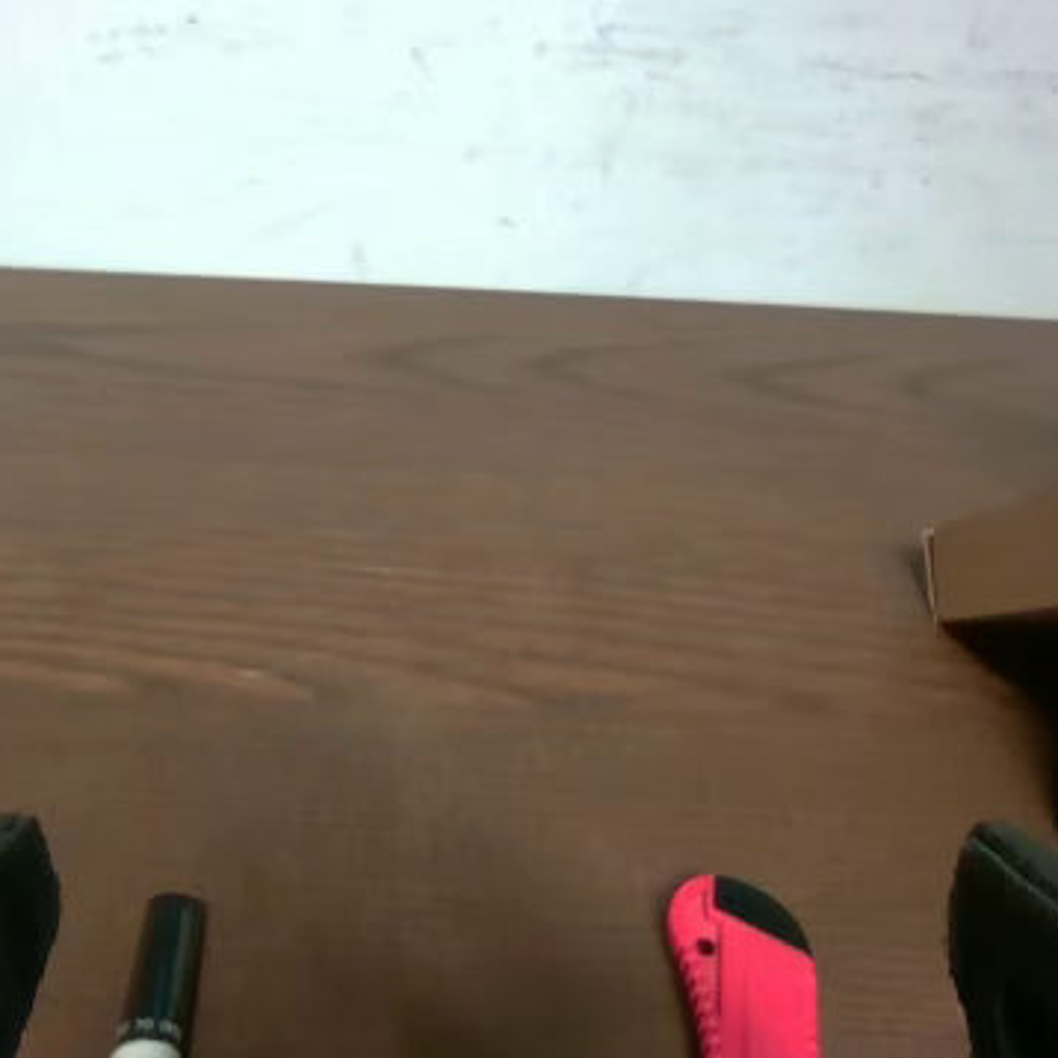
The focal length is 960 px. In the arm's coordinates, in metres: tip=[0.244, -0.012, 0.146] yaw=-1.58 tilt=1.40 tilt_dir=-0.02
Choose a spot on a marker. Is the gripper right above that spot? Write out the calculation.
Marker: at (161, 1003)
Going straight down, the gripper lands: below the image
Gap right in the image: about -0.069 m
Gap up in the image: about 0.059 m
Image right, in the arm's axes = (cos(yaw), sin(yaw)) = (cos(-1.58), sin(-1.58)) = (-0.009, -1.000)
Image up, in the arm's axes = (-sin(yaw), cos(yaw)) = (1.000, -0.009)
Move = gap right * image right + gap up * image up = -0.069 * (-0.009, -1.000) + 0.059 * (1.000, -0.009) = (0.060, 0.068) m
New position = tip + move = (0.244, -0.012) + (0.060, 0.068) = (0.304, 0.056) m
Distance to move = sqrt(0.060^2 + 0.068^2) = 0.091 m
Lined up (within 0.02 m)? 0.091 >= 0.02, so no
